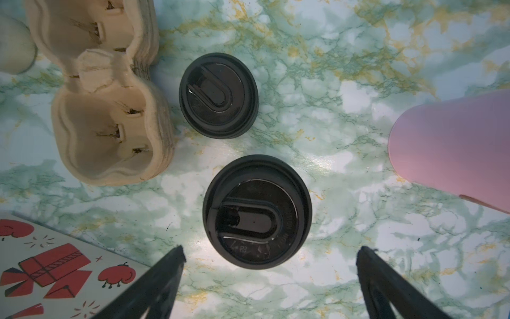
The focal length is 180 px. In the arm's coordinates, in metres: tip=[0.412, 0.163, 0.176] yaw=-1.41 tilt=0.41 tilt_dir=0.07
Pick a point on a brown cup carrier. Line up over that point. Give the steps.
Brown cup carrier: at (98, 38)
Going straight down, the gripper lands at: (265, 223)
Error right in the picture ≈ -0.190 m
Error up in the picture ≈ 0.170 m
Picture right, in the arm's axes = (cos(yaw), sin(yaw)) = (cos(-1.41), sin(-1.41)) = (0.160, -0.987)
Picture up, in the arm's axes = (-sin(yaw), cos(yaw)) = (0.987, 0.160)
Move = error right × picture right + error up × picture up = -0.190 × (0.160, -0.987) + 0.170 × (0.987, 0.160) = (0.137, 0.215) m
Goal = tip + move = (0.412, 0.163) + (0.137, 0.215) = (0.549, 0.378) m
Distance to move = √(0.137² + 0.215²) = 0.255 m
Lined up to begin with (within 0.02 m)? 0.255 ≥ 0.02, so no
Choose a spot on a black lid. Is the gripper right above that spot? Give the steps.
Black lid: at (218, 93)
Going straight down, the gripper lands at: (265, 223)
Error right in the picture ≈ -0.047 m
Error up in the picture ≈ 0.105 m
Picture right, in the arm's axes = (cos(yaw), sin(yaw)) = (cos(-1.41), sin(-1.41)) = (0.160, -0.987)
Picture up, in the arm's axes = (-sin(yaw), cos(yaw)) = (0.987, 0.160)
Move = error right × picture right + error up × picture up = -0.047 × (0.160, -0.987) + 0.105 × (0.987, 0.160) = (0.096, 0.063) m
Goal = tip + move = (0.412, 0.163) + (0.096, 0.063) = (0.508, 0.226) m
Distance to move = √(0.096² + 0.063²) = 0.115 m
Lined up (within 0.02 m)? 0.115 ≥ 0.02, so no
